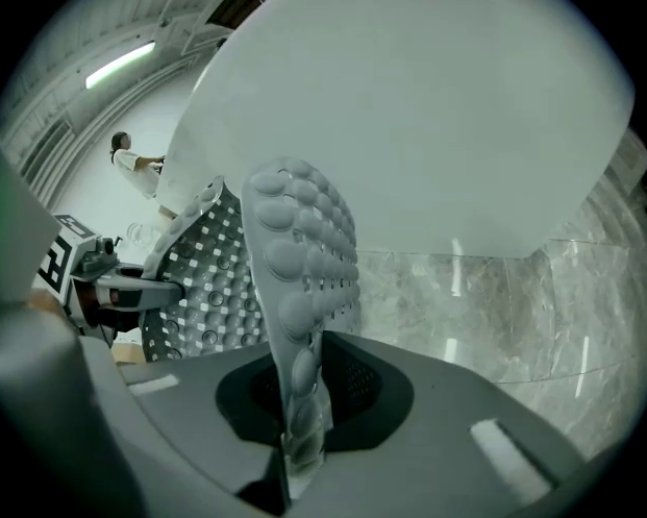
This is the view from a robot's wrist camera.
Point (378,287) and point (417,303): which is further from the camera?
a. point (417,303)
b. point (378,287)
b
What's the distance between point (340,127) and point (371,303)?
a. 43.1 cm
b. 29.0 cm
a
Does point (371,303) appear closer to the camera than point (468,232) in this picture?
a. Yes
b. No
b
